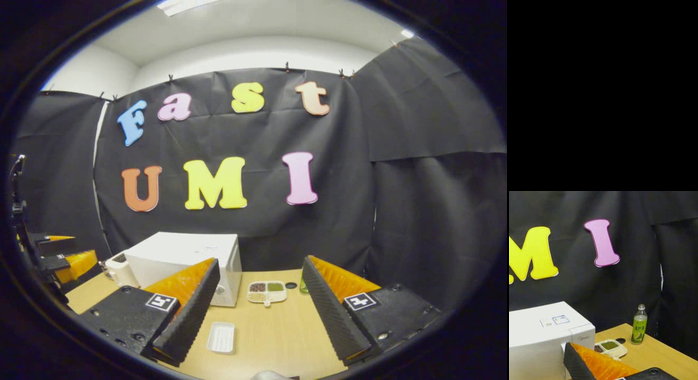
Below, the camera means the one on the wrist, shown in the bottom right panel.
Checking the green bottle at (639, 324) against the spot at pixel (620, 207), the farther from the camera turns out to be the spot at pixel (620, 207).
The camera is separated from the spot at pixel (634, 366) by 59.1 cm.
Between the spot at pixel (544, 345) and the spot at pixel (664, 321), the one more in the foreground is the spot at pixel (544, 345).
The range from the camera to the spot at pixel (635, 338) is 71.9 cm.
